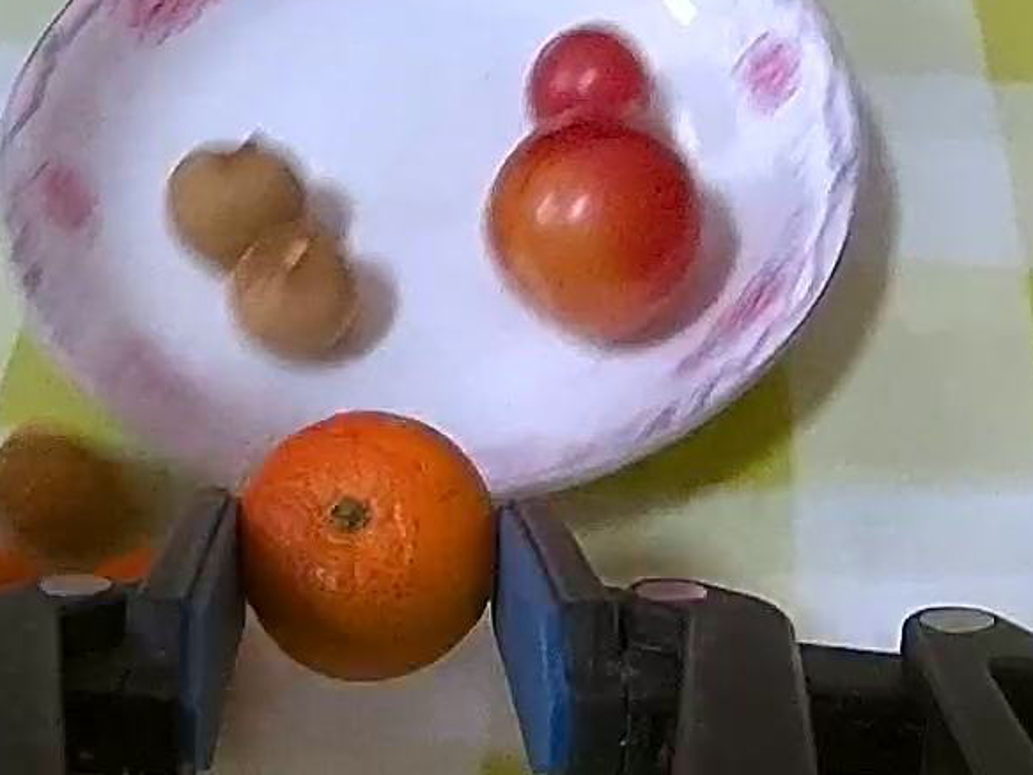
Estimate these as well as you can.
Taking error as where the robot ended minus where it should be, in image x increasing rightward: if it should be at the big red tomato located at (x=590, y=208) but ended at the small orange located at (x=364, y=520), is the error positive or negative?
negative
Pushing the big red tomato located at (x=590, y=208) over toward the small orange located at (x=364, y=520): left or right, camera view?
left
